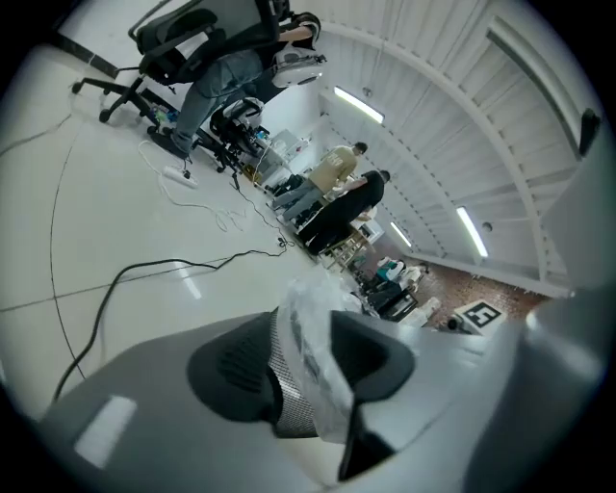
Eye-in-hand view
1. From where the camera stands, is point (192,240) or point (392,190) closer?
point (192,240)
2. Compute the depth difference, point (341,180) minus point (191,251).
1.54 m
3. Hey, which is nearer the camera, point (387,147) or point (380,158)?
point (387,147)
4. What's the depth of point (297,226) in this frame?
3.19 m
